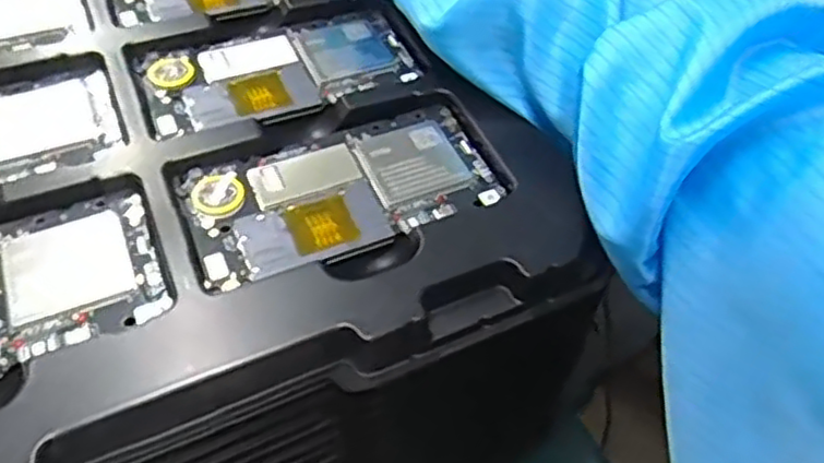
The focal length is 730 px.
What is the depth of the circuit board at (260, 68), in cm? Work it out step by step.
Edge pixels: (145, 102), (409, 52)
Actual span ~ 13.0 cm
Apparent span = sqrt((409 - 145)**2 + (102 - 52)**2) = 269 px
Distance = focal length * actual span / apparent span = 730 * 13.0 / 269 = 35.3 cm
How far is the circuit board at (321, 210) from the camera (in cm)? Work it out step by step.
Edge pixels: (190, 239), (483, 156)
Actual span ~ 12.8 cm
Apparent span = sqrt((483 - 190)**2 + (239 - 156)**2) = 305 px
Distance = focal length * actual span / apparent span = 730 * 12.8 / 305 = 30.6 cm
